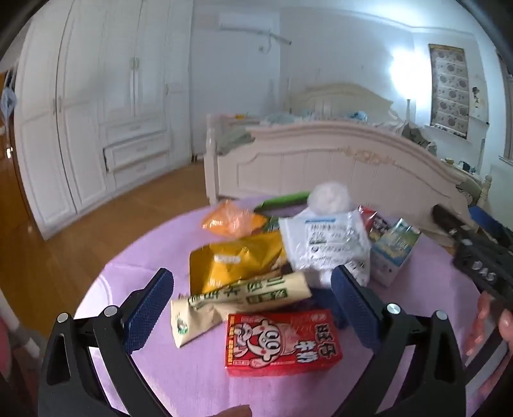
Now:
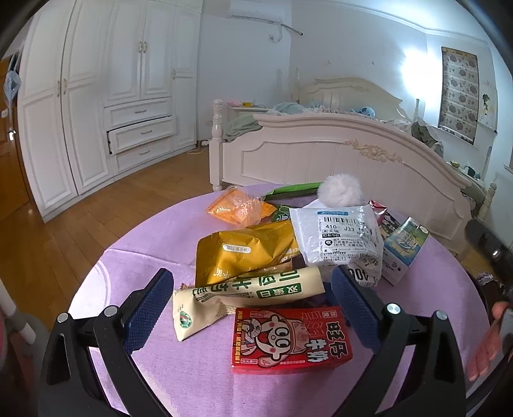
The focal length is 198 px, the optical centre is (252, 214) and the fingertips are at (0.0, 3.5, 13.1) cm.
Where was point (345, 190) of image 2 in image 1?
[334, 197]
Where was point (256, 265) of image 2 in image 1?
[247, 273]
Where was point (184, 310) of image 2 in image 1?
[181, 318]
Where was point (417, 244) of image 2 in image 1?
[408, 245]
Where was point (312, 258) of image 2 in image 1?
[299, 264]
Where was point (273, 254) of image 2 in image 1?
[263, 262]
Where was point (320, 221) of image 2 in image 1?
[307, 229]
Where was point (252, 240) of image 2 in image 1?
[242, 250]
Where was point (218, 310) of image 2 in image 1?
[213, 317]
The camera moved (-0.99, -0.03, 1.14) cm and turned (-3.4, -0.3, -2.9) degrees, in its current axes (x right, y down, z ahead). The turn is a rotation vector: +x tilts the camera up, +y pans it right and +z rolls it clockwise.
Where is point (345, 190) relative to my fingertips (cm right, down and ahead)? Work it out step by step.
Match in image 1: (334, 197)
Lens distortion: small
With the camera's turn undone = (334, 197) rotated by (3.4, 0.3, 2.9) degrees = (337, 189)
Parallax in x = 337 − 345 = -8 px, too small to triangulate
Estimated depth ≈ 25.9 cm
Right of the camera ≈ 13.3 cm
Down from the camera ≈ -3.4 cm
Offset = (right, down, depth) − fingertips = (13.3, -3.4, 25.9) − (0.0, 3.5, 13.1) = (13.3, -6.9, 12.8) cm
Is that point where the fingertips would close? no
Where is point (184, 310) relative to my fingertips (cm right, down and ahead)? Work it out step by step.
Match in image 1: (181, 318)
Lens distortion: too large to triangulate
Estimated depth ≈ 13.6 cm
Right of the camera ≈ -5.4 cm
Down from the camera ≈ 7.6 cm
Offset = (right, down, depth) − fingertips = (-5.4, 7.6, 13.6) − (0.0, 3.5, 13.1) = (-5.4, 4.1, 0.5) cm
Is that point where the fingertips would close? no
